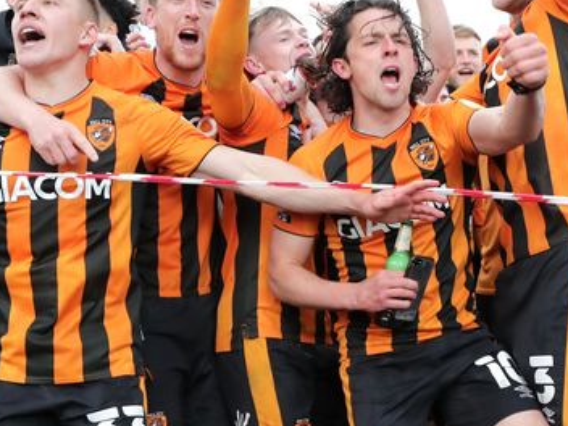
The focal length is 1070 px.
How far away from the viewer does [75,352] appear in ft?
11.7

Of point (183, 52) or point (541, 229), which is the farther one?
point (183, 52)

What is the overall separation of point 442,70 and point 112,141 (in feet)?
5.82

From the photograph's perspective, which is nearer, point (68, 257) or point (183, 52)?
point (68, 257)

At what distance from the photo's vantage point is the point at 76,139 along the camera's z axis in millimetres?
3631

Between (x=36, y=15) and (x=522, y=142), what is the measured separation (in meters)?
1.78

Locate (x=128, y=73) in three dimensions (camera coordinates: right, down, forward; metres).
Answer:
(-0.66, -0.59, 4.47)

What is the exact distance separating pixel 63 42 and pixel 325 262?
129cm

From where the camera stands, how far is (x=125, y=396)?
3.59 metres

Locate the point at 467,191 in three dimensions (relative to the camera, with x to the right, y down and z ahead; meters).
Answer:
(0.67, -0.08, 3.91)

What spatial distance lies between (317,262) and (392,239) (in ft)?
1.28

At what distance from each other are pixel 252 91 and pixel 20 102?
1.04 metres

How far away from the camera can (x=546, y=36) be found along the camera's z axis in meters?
3.73

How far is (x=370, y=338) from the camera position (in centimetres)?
387

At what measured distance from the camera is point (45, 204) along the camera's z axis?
3.66 m

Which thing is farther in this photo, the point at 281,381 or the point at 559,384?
the point at 281,381

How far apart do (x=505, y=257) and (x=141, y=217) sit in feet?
4.42

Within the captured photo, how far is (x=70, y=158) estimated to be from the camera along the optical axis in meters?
3.61

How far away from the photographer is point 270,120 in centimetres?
447

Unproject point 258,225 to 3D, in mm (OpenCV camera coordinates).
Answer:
(-103, 49, 4385)

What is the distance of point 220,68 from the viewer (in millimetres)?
3926
